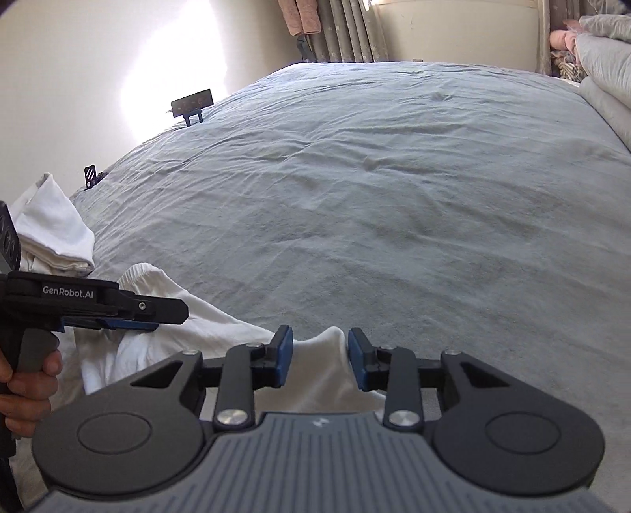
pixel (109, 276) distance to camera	31.6 cm
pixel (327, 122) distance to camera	54.1 cm
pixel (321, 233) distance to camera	28.2 cm
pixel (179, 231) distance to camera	35.8 cm
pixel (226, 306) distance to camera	23.7 cm
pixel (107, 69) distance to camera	114.4 cm
